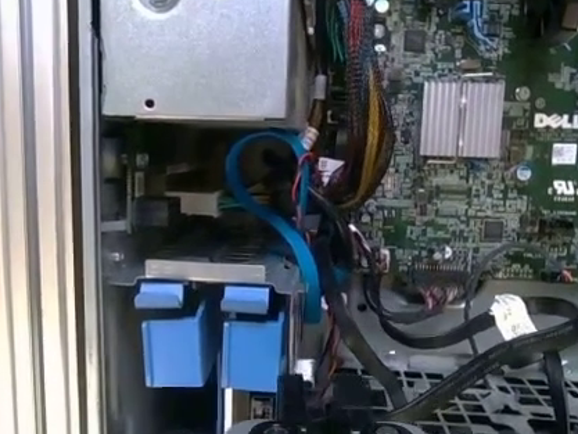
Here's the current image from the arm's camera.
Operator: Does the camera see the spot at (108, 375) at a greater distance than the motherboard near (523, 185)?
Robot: no
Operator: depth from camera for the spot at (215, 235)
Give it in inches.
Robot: 9.8 inches or so.
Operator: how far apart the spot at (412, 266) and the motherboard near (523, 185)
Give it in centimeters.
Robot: It's about 7.8 centimeters.
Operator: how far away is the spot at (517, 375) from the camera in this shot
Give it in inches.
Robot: Somewhere near 13.2 inches.
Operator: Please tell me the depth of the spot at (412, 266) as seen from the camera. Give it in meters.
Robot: Maybe 0.324 meters.
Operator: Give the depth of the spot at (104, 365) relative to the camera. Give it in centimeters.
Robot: Close to 20.0 centimeters.
